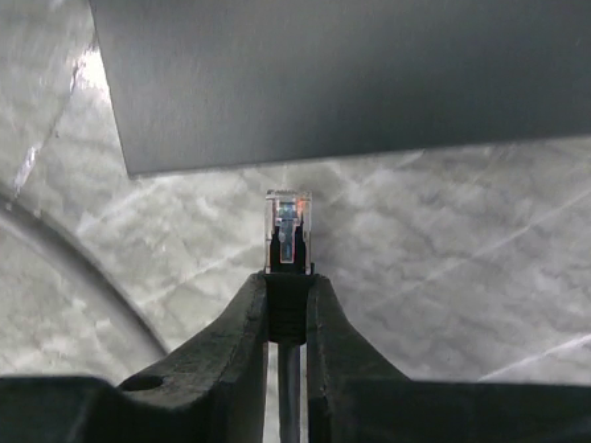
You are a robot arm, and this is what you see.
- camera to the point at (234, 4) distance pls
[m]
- The camera is separated from the point at (234, 4) by 0.131 metres.
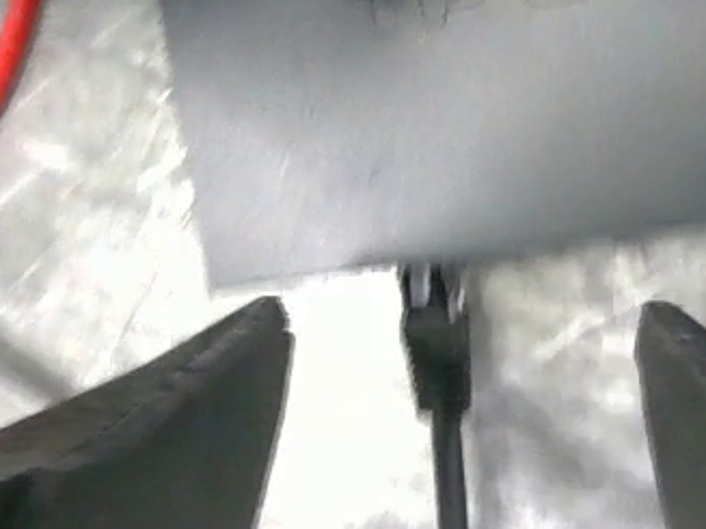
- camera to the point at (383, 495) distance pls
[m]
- The camera is separated from the point at (383, 495) by 0.201 metres.
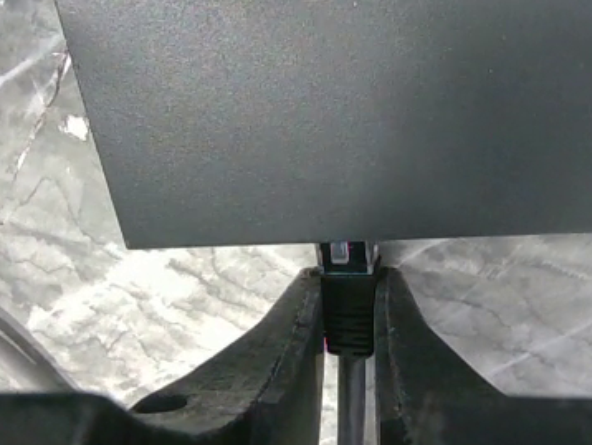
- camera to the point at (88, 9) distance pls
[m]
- The camera is separated from the point at (88, 9) by 0.118 metres.
